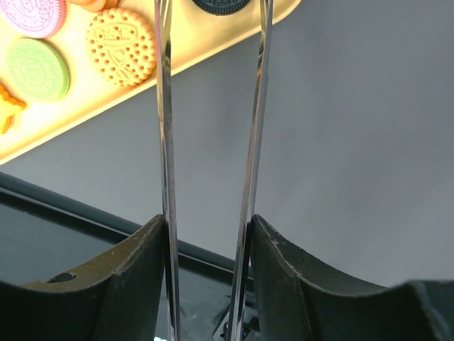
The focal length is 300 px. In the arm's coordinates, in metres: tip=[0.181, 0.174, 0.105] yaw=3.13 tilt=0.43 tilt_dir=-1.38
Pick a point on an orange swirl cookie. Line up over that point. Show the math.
Orange swirl cookie: pixel (120, 44)
Going straight down, the gripper lands at: (220, 152)
Error right in the image ~ -0.066 m
Error up in the image ~ 0.077 m
Image right, in the arm's axes = (cos(yaw), sin(yaw)) = (cos(3.13), sin(3.13)) = (-1.000, 0.012)
Image up, in the arm's axes = (-sin(yaw), cos(yaw)) = (-0.012, -1.000)
Move = error right * image right + error up * image up = -0.066 * (-1.000, 0.012) + 0.077 * (-0.012, -1.000) = (0.065, -0.078) m
Target = tip + move = (0.181, 0.174) + (0.065, -0.078) = (0.246, 0.096) m
Length of the move = sqrt(0.065**2 + (-0.078)**2) = 0.102 m
Already lined up (within 0.02 m)? 0.102 >= 0.02, so no
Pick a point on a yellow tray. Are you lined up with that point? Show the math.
Yellow tray: pixel (201, 33)
Going straight down, the gripper lands at: (220, 152)
Error right in the image ~ -0.014 m
Error up in the image ~ 0.085 m
Image right, in the arm's axes = (cos(yaw), sin(yaw)) = (cos(3.13), sin(3.13)) = (-1.000, 0.012)
Image up, in the arm's axes = (-sin(yaw), cos(yaw)) = (-0.012, -1.000)
Move = error right * image right + error up * image up = -0.014 * (-1.000, 0.012) + 0.085 * (-0.012, -1.000) = (0.013, -0.085) m
Target = tip + move = (0.181, 0.174) + (0.013, -0.085) = (0.194, 0.089) m
Length of the move = sqrt(0.013**2 + (-0.085)**2) = 0.086 m
Lined up (within 0.02 m)? 0.086 >= 0.02, so no
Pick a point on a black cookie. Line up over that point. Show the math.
Black cookie: pixel (229, 7)
Going straight down, the gripper lands at: (220, 152)
Error right in the image ~ 0.004 m
Error up in the image ~ 0.099 m
Image right, in the arm's axes = (cos(yaw), sin(yaw)) = (cos(3.13), sin(3.13)) = (-1.000, 0.012)
Image up, in the arm's axes = (-sin(yaw), cos(yaw)) = (-0.012, -1.000)
Move = error right * image right + error up * image up = 0.004 * (-1.000, 0.012) + 0.099 * (-0.012, -1.000) = (-0.005, -0.099) m
Target = tip + move = (0.181, 0.174) + (-0.005, -0.099) = (0.176, 0.075) m
Length of the move = sqrt((-0.005)**2 + (-0.099)**2) = 0.099 m
Already lined up (within 0.02 m)? 0.099 >= 0.02, so no
